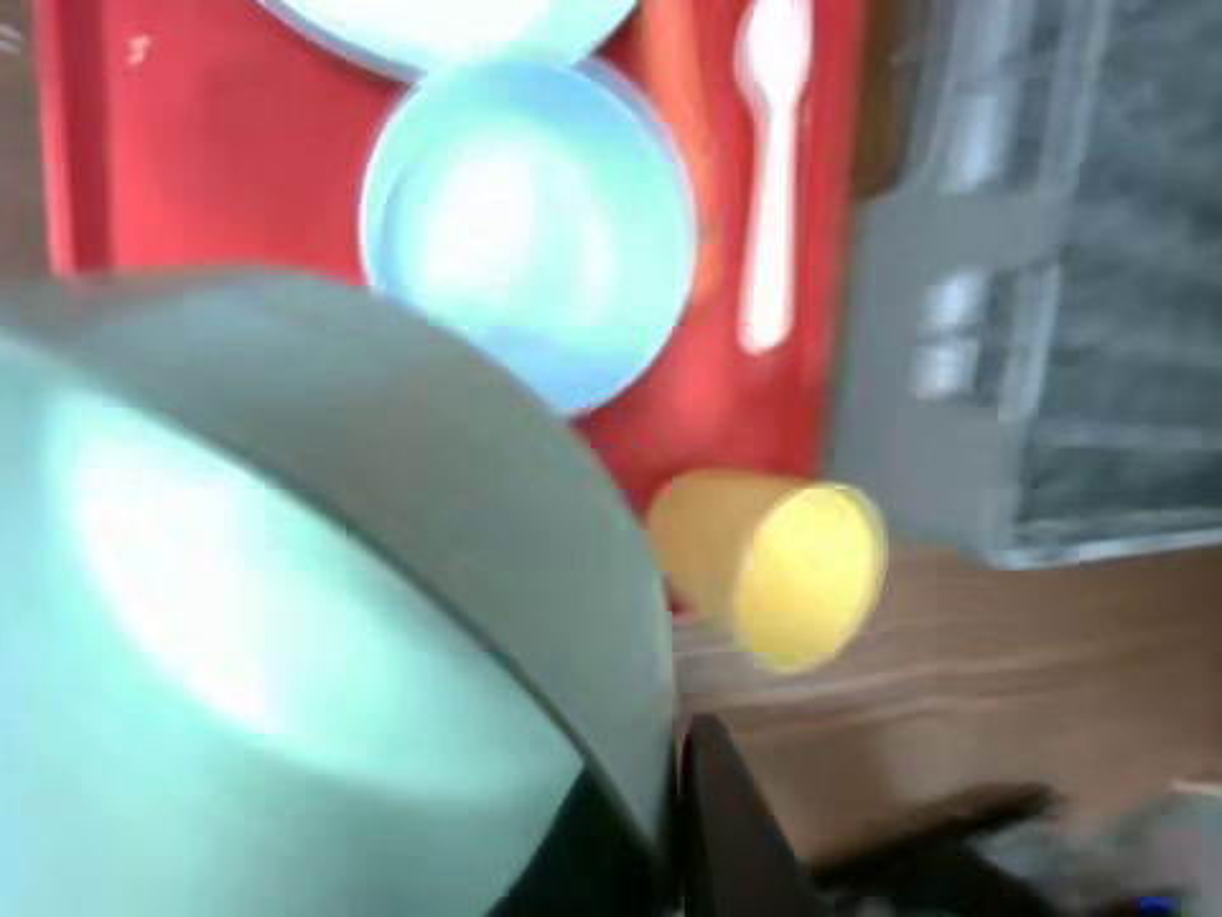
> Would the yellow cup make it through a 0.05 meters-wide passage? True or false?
False.
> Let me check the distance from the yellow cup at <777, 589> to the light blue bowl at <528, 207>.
0.19 meters.
